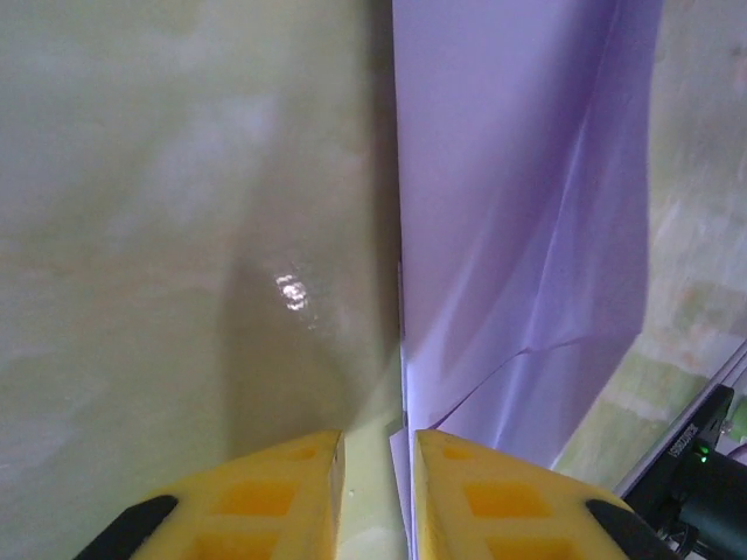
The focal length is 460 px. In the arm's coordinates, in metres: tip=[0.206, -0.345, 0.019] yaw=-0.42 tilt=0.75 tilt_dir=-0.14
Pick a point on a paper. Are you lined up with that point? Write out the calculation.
Paper: pixel (522, 93)
Spot straight below the gripper: (362, 411)
Gap right in the picture ≈ 0.044 m
Gap up in the picture ≈ 0.066 m
Picture right, in the arm's axes = (cos(yaw), sin(yaw)) = (cos(-0.42), sin(-0.42)) = (0.913, -0.408)
Picture up, in the arm's axes = (-sin(yaw), cos(yaw)) = (0.408, 0.913)
Move = gap right × picture right + gap up × picture up = 0.044 × (0.913, -0.408) + 0.066 × (0.408, 0.913) = (0.067, 0.042) m
Target = tip + move = (0.206, -0.345) + (0.067, 0.042) = (0.273, -0.303) m
Length of the move = √(0.067² + 0.042²) = 0.079 m
Lined up (within 0.02 m)? 0.079 ≥ 0.02, so no
